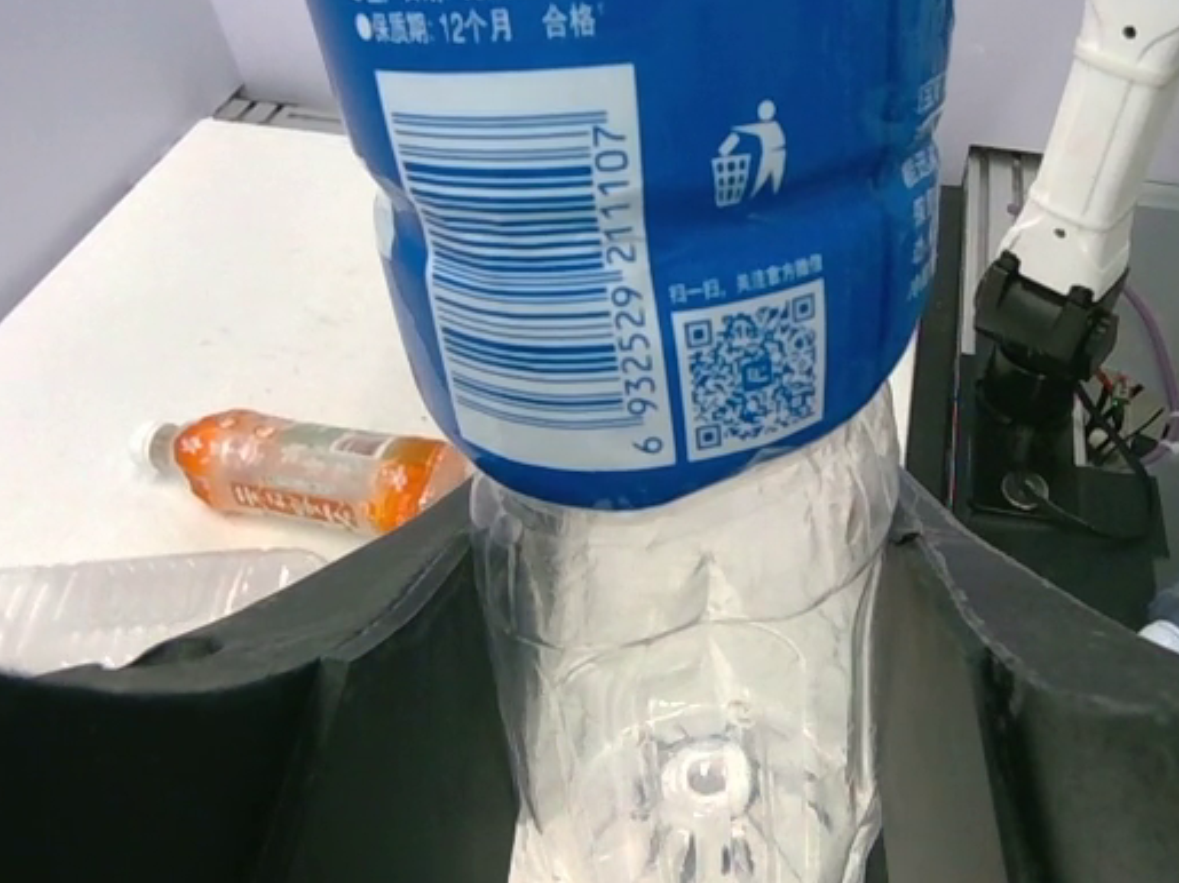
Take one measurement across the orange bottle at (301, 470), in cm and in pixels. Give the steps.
Physical size ~ 5.9 cm
Endpoints: (295, 518), (309, 423)
Apparent size = sqrt((309 - 295)**2 + (518 - 423)**2) = 96 px
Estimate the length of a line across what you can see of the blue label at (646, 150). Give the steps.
Physical size ~ 4.8 cm
Endpoints: (360, 150), (932, 150)
Apparent size = 932 - 360 = 572 px
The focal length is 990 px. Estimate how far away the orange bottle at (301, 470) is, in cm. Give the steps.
Distance from the camera = focal length * physical size / apparent size = 990 * 5.9 / 96 = 60.8 cm
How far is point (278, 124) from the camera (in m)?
0.97
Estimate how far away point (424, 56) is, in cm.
7.1
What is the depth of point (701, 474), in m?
0.09
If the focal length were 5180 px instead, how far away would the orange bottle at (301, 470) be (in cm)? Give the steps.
Distance from the camera = focal length * physical size / apparent size = 5180 * 5.9 / 96 = 318.4 cm
